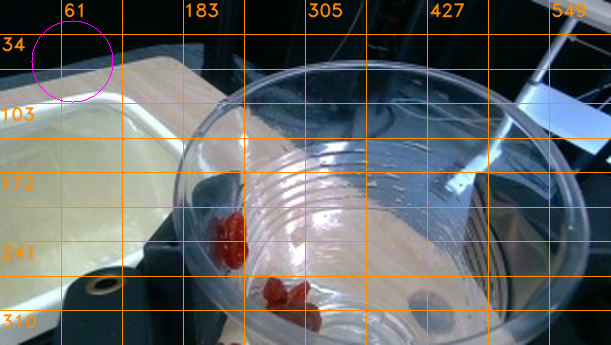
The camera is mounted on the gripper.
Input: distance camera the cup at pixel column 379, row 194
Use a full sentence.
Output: Looking through the camera, the cup at pixel column 379, row 194 is about 148 millimeters away.
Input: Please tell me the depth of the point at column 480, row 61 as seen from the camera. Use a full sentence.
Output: Looking through the camera, the point at column 480, row 61 is about 1985 millimeters away.
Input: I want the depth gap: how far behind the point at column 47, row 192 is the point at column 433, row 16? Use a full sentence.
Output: In this image, the point at column 433, row 16 is behind the point at column 47, row 192 by roughly 1137 millimeters.
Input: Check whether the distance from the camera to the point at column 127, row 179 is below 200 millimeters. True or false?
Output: false
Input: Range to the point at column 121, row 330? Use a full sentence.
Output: From the look of it, the point at column 121, row 330 is 57 millimeters from the camera.
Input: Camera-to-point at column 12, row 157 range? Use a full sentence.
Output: The point at column 12, row 157 lies at roughly 300 millimeters from the camera.
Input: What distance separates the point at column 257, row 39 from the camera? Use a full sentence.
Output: The point at column 257, row 39 lies at roughly 1743 millimeters from the camera.
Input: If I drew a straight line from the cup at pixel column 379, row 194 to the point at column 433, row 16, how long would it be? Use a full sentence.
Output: The Euclidean distance from the cup at pixel column 379, row 194 to the point at column 433, row 16 measures 1492 millimeters.
